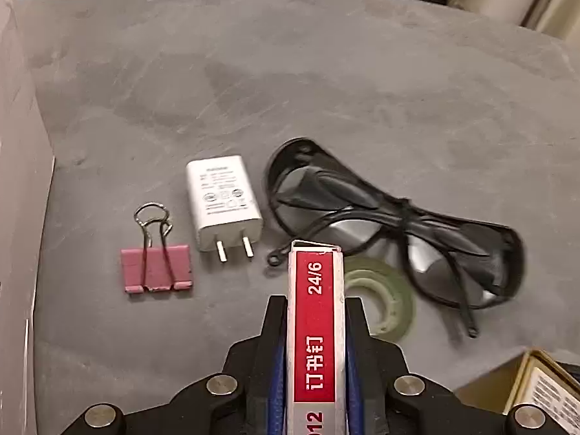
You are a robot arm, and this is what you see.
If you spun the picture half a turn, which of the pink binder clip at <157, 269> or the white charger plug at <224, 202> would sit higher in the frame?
The pink binder clip.
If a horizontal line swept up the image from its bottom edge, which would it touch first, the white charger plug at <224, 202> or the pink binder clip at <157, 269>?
The pink binder clip.
